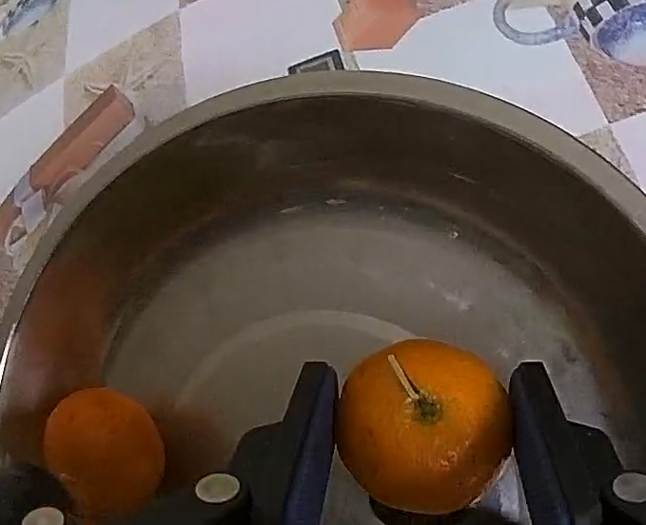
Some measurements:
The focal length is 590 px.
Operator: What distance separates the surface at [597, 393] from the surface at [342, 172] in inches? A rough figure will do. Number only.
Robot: 4
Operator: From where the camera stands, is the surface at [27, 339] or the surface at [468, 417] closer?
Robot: surface at [468, 417]
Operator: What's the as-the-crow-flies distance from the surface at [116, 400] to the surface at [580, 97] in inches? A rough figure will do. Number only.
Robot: 7
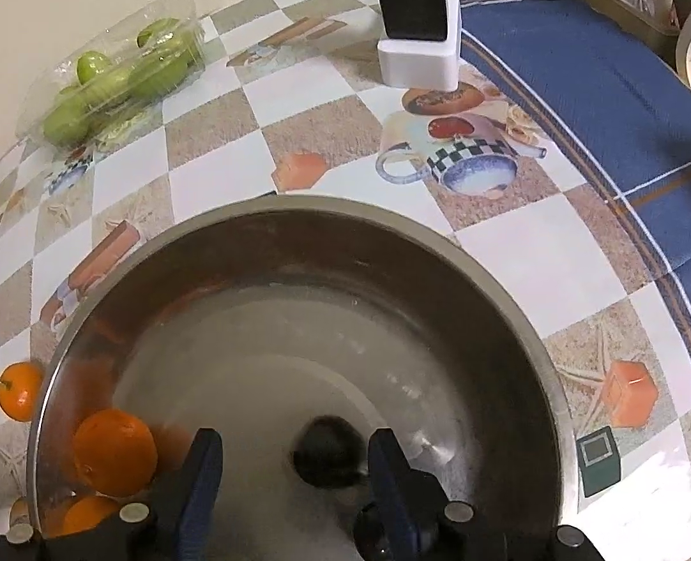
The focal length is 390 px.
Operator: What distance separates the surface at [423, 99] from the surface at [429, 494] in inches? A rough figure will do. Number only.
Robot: 9
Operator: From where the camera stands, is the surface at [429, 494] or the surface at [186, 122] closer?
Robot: surface at [429, 494]
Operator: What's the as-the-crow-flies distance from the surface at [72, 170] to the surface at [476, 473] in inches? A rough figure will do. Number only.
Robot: 14
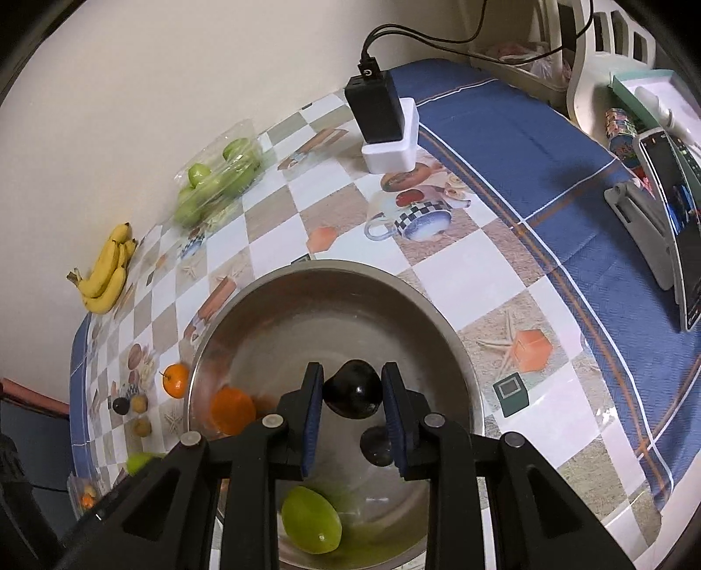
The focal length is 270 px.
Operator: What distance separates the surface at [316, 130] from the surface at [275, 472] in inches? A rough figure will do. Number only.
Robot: 16
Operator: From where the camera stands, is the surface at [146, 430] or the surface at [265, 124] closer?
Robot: surface at [146, 430]
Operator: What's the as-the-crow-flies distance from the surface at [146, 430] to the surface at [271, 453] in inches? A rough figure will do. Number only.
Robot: 12
